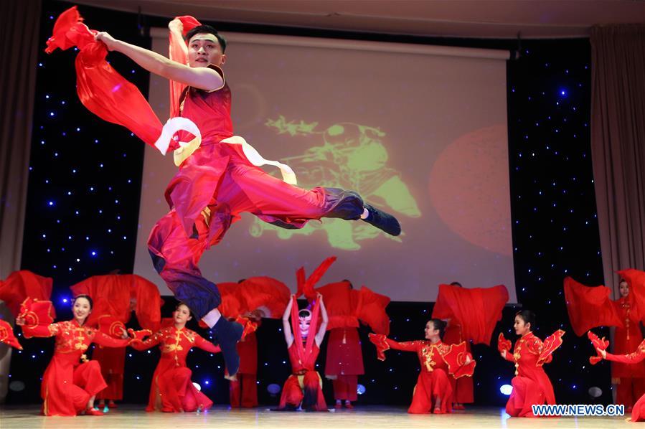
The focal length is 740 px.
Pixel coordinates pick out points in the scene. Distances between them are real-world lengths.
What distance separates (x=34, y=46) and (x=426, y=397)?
14.1 ft

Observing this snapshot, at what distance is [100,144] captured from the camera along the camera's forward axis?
6.29 m

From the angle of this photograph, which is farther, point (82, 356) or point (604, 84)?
point (604, 84)

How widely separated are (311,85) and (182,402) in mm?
2977

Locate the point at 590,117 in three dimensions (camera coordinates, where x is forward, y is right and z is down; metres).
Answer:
(6.80, 2.47, -0.89)

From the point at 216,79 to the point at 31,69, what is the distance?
4.10 metres

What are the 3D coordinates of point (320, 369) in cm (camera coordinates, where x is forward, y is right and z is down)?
(638, -2, 134)

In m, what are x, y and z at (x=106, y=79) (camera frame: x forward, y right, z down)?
(2.77, -0.81, -0.51)

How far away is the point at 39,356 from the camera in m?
5.91

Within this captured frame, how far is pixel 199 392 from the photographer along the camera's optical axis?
5.46m

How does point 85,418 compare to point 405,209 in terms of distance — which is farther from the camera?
point 405,209

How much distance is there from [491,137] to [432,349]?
211 cm

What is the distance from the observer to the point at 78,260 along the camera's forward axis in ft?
19.8

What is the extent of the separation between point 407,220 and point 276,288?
1359 millimetres

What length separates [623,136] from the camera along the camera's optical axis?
6711 mm

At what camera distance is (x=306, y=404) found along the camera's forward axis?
546cm

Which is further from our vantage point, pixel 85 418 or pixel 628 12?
pixel 628 12

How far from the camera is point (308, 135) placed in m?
6.49

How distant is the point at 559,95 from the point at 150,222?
3.90m

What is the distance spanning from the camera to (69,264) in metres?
6.02

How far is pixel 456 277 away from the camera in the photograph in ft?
20.7
